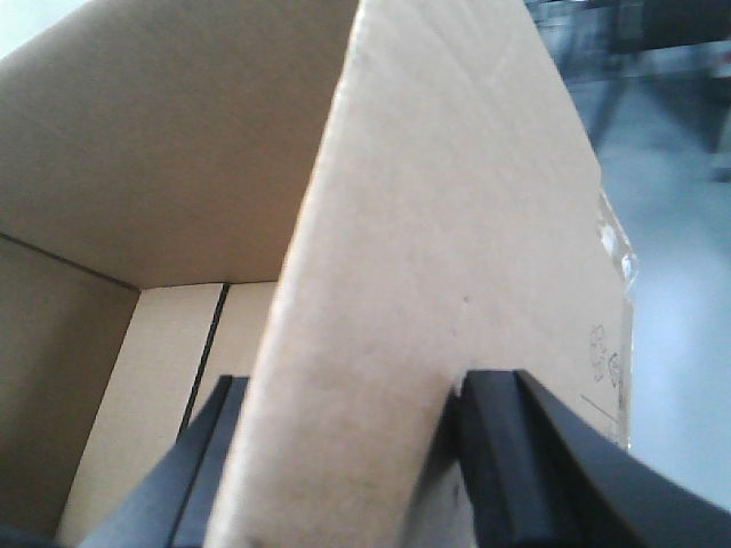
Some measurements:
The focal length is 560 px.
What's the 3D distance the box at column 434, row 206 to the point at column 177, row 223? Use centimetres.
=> Around 25.9 centimeters.
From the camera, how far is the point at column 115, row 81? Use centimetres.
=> Maybe 20.4 centimeters.
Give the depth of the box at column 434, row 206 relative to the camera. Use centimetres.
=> I'd say 10.9 centimeters.
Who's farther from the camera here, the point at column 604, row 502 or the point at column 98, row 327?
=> The point at column 98, row 327 is the more distant one.
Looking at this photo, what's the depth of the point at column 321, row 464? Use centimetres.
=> Somewhere near 7.8 centimeters.
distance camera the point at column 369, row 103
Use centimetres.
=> Roughly 9.6 centimeters from the viewpoint.
